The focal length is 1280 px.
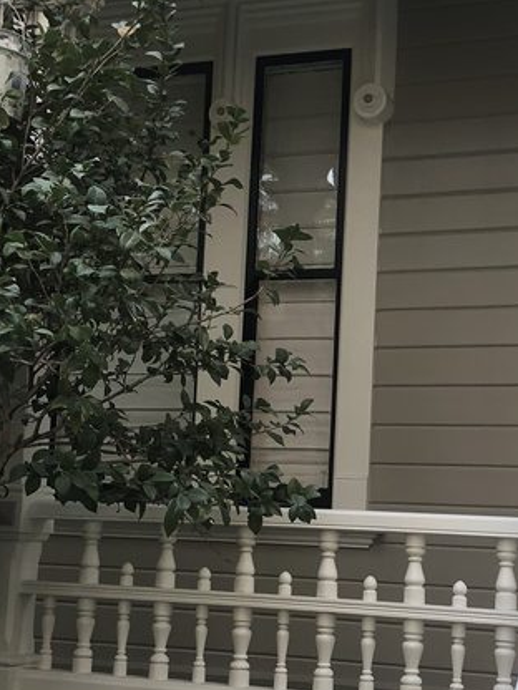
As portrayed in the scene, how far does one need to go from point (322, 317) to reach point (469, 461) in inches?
38.4

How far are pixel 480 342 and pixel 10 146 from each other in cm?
255

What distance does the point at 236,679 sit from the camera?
4.16m

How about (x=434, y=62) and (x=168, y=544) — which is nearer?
(x=168, y=544)

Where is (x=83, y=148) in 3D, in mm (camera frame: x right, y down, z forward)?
(-546, -612, 4011)

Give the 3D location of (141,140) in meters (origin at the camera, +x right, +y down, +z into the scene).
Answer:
(-0.39, -0.68, 4.30)

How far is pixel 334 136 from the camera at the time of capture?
6.11 m

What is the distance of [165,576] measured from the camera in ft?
14.1

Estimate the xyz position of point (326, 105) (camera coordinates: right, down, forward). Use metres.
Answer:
(0.32, -1.14, 6.16)

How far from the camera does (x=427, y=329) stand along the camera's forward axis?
18.7 ft

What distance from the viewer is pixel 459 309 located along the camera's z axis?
5.67 m

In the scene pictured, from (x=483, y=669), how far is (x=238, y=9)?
3.31 m

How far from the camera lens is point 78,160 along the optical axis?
3961 mm

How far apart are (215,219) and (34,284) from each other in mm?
2454

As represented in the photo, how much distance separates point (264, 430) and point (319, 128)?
2.24 metres

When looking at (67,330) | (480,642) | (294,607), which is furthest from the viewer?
(480,642)

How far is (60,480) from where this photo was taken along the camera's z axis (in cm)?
370

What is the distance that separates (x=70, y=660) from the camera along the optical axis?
5.10 m

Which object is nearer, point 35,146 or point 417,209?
point 35,146

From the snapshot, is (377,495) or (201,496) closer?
(201,496)

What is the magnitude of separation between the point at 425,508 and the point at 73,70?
2555mm

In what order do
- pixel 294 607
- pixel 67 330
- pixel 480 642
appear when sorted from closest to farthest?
pixel 67 330 < pixel 294 607 < pixel 480 642

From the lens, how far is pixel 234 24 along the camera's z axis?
626 cm
